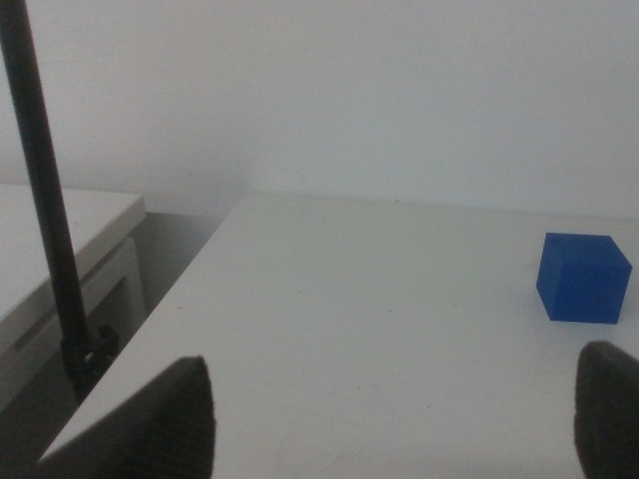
**Work out how far the thin black pole at [45, 200] is from the blue cube at [582, 277]. In centimetres, please.**
about 39 centimetres

**is the blue cube over 12 centimetres wide
True or false?**
false

**What depth would a depth sensor at the camera report for the blue cube? In centimetres, please.**
about 44 centimetres

